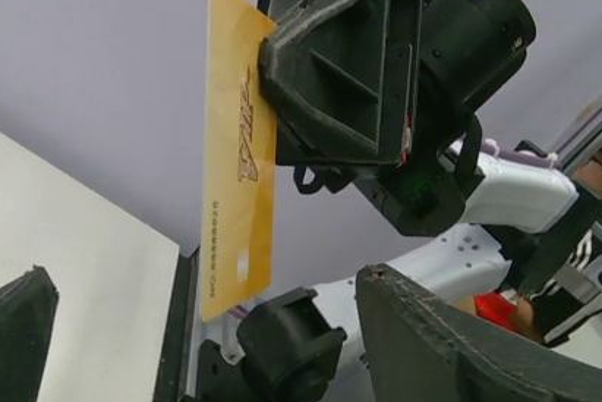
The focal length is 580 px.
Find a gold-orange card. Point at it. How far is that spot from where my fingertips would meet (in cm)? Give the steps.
Where the fingertips would meet: pixel (204, 279), depth ~ 14.9 cm
Gold-orange card: pixel (240, 144), depth ~ 16.7 cm
Ahead = object depth - fingertip depth = 16.7 - 14.9 = 1.8 cm
Right of the fingertips ~ 1.0 cm
Down from the fingertips ~ -3.7 cm
Distance = sqrt(ahead**2 + right**2 + down**2) = sqrt(1.8**2 + 1.0**2 + (-3.7)**2) = 4.2 cm
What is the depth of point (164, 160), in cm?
75.3
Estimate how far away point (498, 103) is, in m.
0.718
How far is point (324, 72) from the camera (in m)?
0.211
